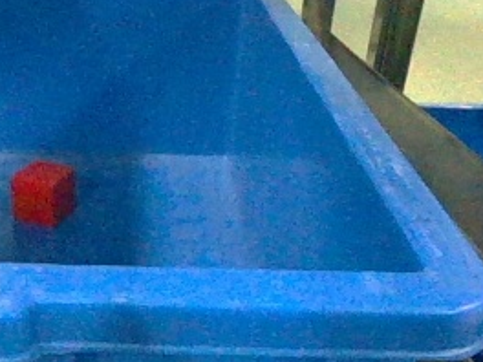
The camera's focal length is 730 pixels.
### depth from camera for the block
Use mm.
Roughly 538mm

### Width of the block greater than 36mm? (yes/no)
Yes

